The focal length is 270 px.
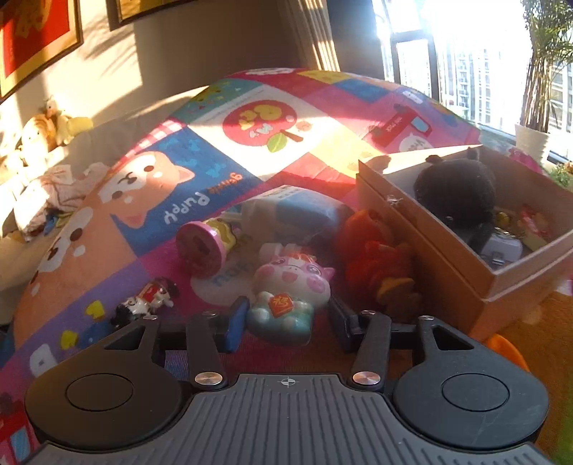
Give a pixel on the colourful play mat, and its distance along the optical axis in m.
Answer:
(201, 172), 0.360 m

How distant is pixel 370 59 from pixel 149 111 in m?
0.996

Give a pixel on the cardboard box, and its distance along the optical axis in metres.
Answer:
(448, 258), 0.143 metres

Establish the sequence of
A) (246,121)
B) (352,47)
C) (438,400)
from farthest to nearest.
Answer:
(352,47) → (246,121) → (438,400)

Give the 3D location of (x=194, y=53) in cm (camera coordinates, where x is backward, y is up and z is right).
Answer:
(-104.0, 90.0, -45.7)

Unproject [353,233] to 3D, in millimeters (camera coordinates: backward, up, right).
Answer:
(-203, 2, 51)

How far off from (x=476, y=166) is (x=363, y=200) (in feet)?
0.427

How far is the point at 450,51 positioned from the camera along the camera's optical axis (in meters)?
1.888

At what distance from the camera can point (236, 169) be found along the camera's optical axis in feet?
1.222

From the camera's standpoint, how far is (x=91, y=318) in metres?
0.201

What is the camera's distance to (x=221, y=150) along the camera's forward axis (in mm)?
393

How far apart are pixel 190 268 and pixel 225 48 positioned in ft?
4.189

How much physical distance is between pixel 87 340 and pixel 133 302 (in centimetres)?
7.3

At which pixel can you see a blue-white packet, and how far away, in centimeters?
(301, 211), 23.5 centimeters

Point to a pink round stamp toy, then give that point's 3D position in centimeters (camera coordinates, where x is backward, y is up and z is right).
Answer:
(204, 247), at (-23.6, -1.0, -7.5)

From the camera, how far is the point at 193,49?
3.373 ft

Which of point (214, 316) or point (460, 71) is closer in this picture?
point (214, 316)

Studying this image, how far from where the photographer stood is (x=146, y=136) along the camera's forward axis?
0.411 meters

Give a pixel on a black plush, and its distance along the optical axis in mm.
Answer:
(458, 190), 213 mm

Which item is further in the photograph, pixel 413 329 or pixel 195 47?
pixel 195 47

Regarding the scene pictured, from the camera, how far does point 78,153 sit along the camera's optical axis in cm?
89.2

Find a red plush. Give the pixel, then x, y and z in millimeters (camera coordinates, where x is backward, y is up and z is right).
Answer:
[376, 261], at (-175, -18, 61)

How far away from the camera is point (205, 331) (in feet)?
0.276
